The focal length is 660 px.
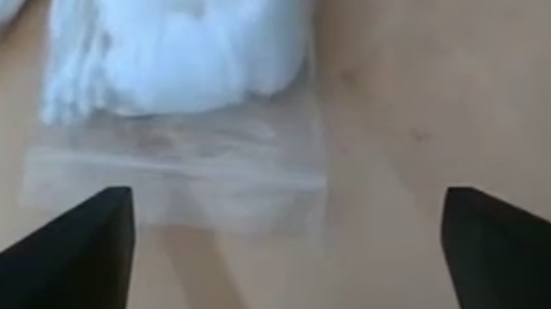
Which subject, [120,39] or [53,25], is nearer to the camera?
[120,39]

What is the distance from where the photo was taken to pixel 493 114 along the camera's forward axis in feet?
0.449

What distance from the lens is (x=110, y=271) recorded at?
0.093m

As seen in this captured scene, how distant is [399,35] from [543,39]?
0.031 m

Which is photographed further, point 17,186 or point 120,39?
point 17,186

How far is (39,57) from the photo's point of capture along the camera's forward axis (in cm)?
21.2

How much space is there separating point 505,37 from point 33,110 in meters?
0.143

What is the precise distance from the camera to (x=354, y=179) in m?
0.148

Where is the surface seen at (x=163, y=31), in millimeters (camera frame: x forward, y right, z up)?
(156, -27, 30)

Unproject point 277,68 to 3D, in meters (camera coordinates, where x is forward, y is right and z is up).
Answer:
(0.148, 0.000, 0.020)

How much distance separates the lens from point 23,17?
0.220 m

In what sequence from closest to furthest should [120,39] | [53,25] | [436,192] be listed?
[436,192] → [120,39] → [53,25]

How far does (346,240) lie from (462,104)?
0.124ft

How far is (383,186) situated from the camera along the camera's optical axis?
0.144 metres

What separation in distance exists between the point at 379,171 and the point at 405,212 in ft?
0.035

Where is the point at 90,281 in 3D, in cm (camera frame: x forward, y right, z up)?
(8.4, -2.4, -1.6)

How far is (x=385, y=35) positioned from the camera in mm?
153

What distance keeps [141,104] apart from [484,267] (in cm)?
10.1

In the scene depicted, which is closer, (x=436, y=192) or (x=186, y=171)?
(x=436, y=192)

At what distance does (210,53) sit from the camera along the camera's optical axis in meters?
0.150

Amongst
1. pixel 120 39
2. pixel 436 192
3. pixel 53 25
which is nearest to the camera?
pixel 436 192

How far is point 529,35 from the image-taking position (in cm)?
13.7
